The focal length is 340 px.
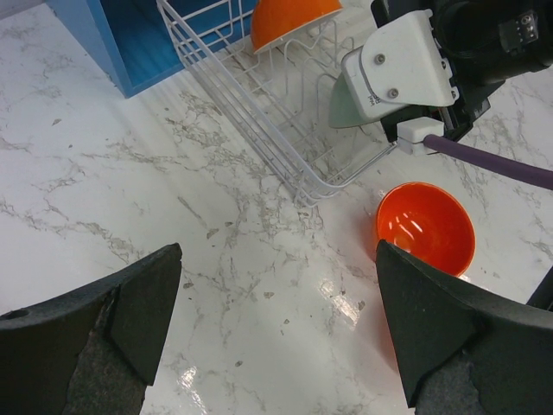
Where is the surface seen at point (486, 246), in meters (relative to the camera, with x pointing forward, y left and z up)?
(0.425, -0.260, -0.048)

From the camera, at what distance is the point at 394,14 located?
0.725ft

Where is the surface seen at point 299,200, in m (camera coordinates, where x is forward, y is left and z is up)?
(0.405, -0.021, 0.010)

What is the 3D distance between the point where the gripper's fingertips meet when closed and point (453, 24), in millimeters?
184

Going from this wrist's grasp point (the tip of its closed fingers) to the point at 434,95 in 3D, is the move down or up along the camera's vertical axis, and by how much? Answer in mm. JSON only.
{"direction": "up", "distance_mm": 86}

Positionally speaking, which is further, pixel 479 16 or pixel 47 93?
pixel 47 93

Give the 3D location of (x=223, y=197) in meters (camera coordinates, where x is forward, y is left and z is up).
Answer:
(0.393, 0.067, 0.013)

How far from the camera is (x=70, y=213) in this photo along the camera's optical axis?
1.181 feet

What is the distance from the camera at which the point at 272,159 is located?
1.377ft

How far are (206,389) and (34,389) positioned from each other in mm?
296

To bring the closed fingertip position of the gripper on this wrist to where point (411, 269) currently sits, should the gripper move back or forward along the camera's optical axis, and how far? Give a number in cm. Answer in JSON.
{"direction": "back", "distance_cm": 4.0}

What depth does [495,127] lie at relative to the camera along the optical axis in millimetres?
495

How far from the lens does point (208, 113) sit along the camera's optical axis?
429mm

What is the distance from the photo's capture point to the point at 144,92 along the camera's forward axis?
1.396ft

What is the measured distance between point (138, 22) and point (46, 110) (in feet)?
0.548

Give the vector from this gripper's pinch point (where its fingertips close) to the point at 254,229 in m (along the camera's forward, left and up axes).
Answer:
(0.236, 0.029, -0.005)

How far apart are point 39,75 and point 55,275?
0.252 metres

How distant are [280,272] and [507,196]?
1.086 feet

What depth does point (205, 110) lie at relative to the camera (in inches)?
16.92

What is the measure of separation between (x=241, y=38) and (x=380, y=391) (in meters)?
0.477

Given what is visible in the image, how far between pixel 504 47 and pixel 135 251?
1.169 feet

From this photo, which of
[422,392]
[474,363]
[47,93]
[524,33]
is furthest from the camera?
[47,93]

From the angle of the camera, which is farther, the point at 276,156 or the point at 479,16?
the point at 276,156

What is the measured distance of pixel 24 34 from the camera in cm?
42.8

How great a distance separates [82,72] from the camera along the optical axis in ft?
1.383

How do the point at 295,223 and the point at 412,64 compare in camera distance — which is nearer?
the point at 412,64

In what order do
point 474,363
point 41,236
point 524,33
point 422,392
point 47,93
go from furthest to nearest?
point 47,93 → point 41,236 → point 524,33 → point 422,392 → point 474,363
